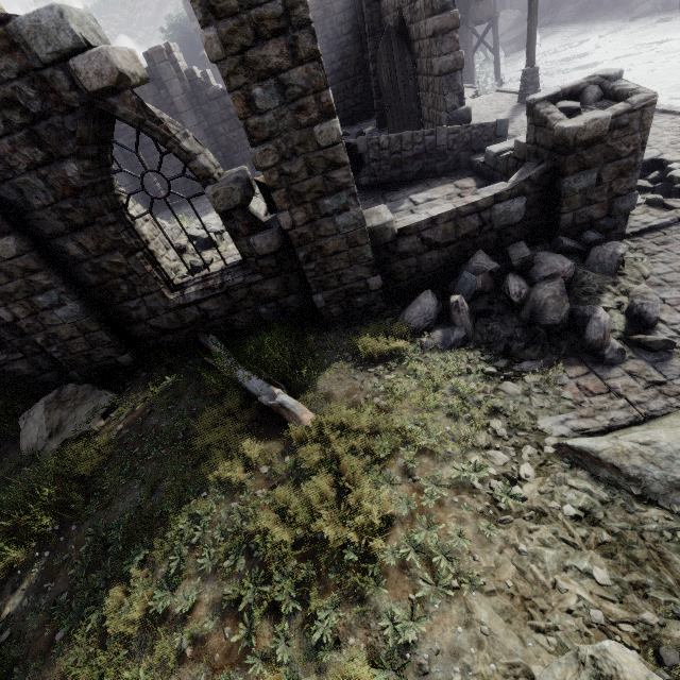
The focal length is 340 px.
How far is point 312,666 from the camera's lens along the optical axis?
2.81 m

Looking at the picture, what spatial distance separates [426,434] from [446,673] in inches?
87.6

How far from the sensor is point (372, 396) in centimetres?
522

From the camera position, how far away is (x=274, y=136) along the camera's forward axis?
16.1 ft

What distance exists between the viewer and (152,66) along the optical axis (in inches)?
591

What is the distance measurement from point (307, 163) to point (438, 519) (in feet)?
16.7

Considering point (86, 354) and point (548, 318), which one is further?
point (86, 354)

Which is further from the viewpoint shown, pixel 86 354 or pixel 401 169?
pixel 401 169

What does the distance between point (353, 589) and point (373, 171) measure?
10.7 metres

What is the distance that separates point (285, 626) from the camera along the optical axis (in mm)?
3121

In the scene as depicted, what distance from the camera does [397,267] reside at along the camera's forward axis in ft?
22.2

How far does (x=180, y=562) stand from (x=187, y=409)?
103 inches

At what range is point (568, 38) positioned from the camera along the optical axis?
3456 centimetres

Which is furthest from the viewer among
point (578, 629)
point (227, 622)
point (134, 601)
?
point (134, 601)

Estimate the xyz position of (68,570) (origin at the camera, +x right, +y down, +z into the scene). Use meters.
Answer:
(-3.47, 2.94, 4.34)

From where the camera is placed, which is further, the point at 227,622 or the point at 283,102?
the point at 283,102

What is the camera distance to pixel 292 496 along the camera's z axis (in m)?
3.99

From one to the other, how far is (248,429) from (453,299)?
158 inches

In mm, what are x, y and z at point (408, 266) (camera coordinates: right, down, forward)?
(1365, -1471, 6773)

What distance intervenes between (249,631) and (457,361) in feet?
14.0

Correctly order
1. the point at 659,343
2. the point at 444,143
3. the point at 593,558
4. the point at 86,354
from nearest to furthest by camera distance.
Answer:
1. the point at 593,558
2. the point at 659,343
3. the point at 86,354
4. the point at 444,143

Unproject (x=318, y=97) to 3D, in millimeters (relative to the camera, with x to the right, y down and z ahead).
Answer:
(-299, -3330, 4664)

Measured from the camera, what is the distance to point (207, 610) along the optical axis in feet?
11.4
